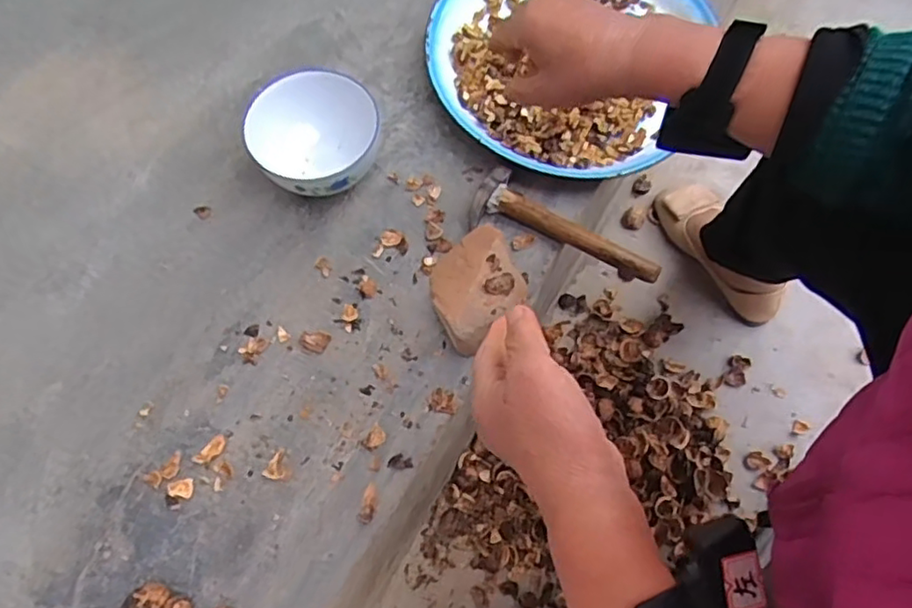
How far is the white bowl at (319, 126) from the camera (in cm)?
68.4
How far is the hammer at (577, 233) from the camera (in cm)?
68.5
